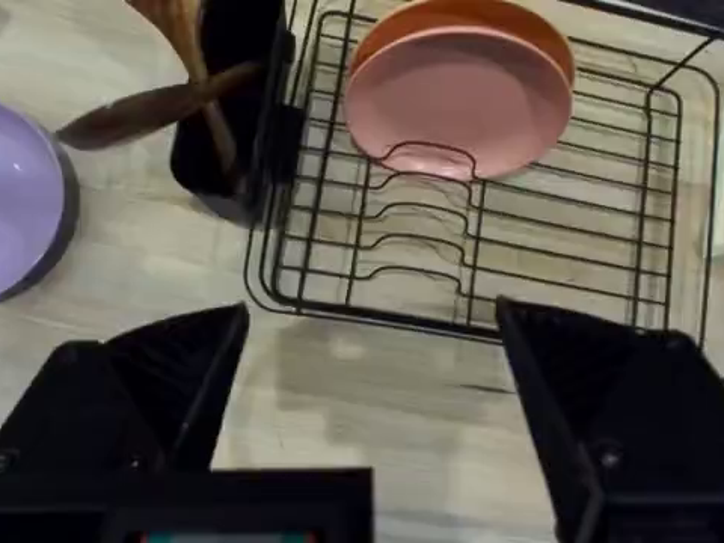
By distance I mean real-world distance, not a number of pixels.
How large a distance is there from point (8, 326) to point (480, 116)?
421 mm

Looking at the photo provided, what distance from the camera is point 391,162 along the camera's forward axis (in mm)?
499

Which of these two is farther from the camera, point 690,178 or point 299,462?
point 690,178

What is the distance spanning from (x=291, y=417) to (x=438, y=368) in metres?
0.14

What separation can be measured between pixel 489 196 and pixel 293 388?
9.97 inches

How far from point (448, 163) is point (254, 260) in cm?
19.5

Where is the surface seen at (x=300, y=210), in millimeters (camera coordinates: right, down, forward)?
(-55, -55, 493)

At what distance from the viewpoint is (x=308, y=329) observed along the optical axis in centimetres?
48.3

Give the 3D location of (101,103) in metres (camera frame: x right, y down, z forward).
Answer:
(-0.227, -0.147, 0.481)

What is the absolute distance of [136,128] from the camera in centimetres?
26.4

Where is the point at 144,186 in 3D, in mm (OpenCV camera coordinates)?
(-189, -74, 478)

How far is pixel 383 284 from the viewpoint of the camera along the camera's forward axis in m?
0.50

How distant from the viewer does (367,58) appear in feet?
1.28

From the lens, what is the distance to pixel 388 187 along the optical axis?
50.8 centimetres

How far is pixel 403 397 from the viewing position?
1.600 feet

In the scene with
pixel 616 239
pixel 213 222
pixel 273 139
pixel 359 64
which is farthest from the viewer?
pixel 616 239

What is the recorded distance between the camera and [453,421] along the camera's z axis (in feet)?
1.61

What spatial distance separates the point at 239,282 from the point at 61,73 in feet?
0.79

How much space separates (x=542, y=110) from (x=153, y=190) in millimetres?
331

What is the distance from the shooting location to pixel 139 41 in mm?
493

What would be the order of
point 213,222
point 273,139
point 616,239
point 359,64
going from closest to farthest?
point 359,64 → point 273,139 → point 213,222 → point 616,239

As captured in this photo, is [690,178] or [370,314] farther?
[690,178]

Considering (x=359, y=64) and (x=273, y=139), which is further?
(x=273, y=139)
